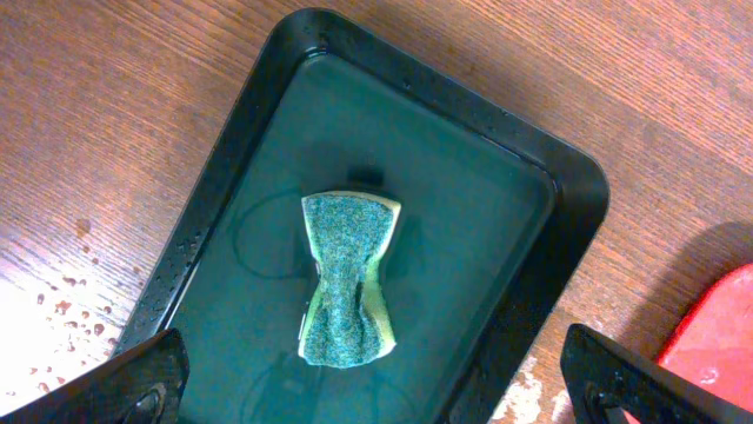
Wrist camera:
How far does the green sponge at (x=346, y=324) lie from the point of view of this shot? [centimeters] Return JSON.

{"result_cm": 20.6}

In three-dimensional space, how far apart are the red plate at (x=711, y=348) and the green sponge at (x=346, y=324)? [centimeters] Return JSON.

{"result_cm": 24.0}

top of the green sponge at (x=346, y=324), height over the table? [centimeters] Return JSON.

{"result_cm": 3.3}

